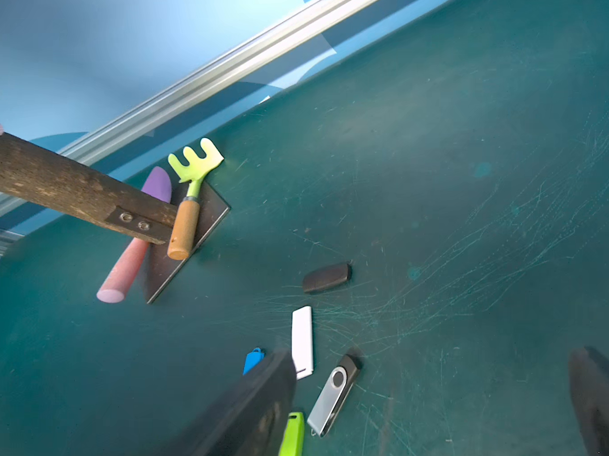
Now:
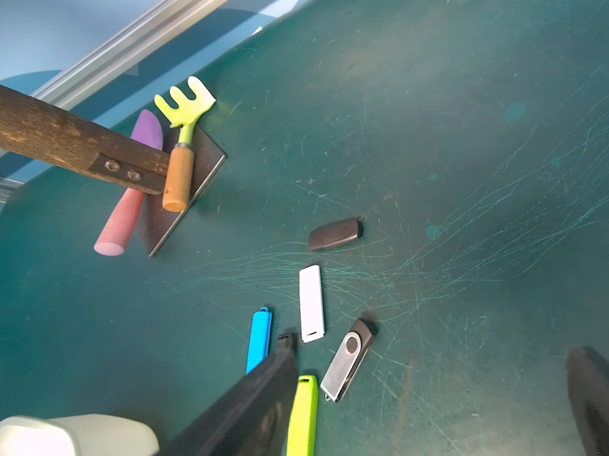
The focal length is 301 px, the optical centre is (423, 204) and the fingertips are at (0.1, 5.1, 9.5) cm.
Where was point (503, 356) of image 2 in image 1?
[473, 383]
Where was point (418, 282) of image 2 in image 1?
[399, 319]
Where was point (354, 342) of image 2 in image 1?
[340, 376]
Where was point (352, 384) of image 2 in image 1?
[337, 418]
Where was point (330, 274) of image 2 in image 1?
[320, 315]
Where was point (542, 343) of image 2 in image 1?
[506, 369]
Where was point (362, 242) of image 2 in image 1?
[351, 284]
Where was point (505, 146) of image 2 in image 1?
[475, 198]
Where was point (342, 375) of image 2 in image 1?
[328, 409]
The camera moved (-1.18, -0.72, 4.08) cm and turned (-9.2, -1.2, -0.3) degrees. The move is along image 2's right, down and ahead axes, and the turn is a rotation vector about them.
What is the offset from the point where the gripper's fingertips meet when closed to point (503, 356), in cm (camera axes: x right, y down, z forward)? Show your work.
In image 1: (473, 383)
Lens distortion: small, but non-square pixels can throw off triangulation
Depth ≈ 20.4 cm
Right of the camera ≈ 5.4 cm
Down from the camera ≈ 9.6 cm
Offset = (right, down, depth) - fingertips = (5.4, 9.6, 20.4) - (0.1, 5.1, 9.5) = (5.3, 4.5, 10.9) cm
Between the fingers? no
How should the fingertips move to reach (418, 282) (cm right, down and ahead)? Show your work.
In image 1: (399, 319)
Lens distortion: small, but non-square pixels can throw off triangulation
Depth ≈ 24.2 cm
Right of the camera ≈ -0.4 cm
Down from the camera ≈ 5.9 cm
Offset = (right, down, depth) - fingertips = (-0.4, 5.9, 24.2) - (0.1, 5.1, 9.5) = (-0.5, 0.8, 14.7) cm
Between the fingers? no
